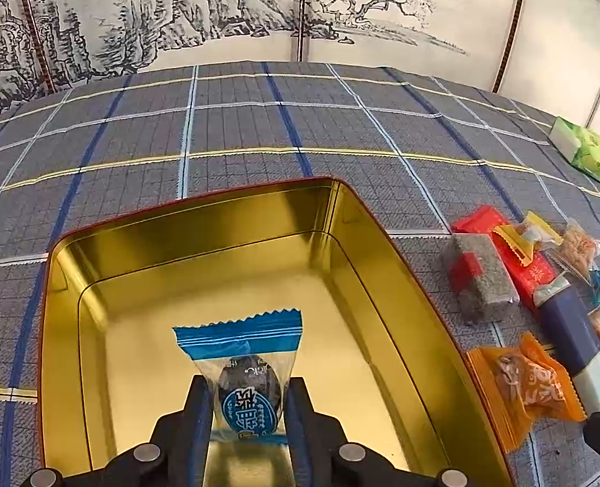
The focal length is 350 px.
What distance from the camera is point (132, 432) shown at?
139mm

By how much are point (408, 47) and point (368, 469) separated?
0.78 metres

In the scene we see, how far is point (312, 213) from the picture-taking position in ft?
0.73

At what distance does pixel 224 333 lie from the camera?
0.11 m

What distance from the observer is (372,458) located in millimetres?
70

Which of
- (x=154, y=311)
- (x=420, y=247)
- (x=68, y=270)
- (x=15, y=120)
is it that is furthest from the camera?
(x=15, y=120)

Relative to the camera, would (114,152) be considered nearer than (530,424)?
No

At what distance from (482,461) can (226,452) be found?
0.402ft

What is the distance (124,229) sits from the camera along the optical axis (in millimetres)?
175

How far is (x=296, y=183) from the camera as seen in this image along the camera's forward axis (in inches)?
7.99

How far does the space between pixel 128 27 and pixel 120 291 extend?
0.56 m

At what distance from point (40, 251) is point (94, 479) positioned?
0.22 m

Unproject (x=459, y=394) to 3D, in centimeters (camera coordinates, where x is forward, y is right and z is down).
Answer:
(13.6, 7.6, 6.5)

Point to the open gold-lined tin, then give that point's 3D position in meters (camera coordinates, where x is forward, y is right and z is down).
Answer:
(360, 232), at (0.200, 0.035, -0.007)

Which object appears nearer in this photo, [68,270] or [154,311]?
[68,270]

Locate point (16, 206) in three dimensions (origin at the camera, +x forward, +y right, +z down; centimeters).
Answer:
(24.4, -26.0, -4.8)

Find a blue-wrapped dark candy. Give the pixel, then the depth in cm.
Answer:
(242,344), 10.8 cm

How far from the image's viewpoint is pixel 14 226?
0.23 m

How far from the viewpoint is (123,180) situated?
270 mm
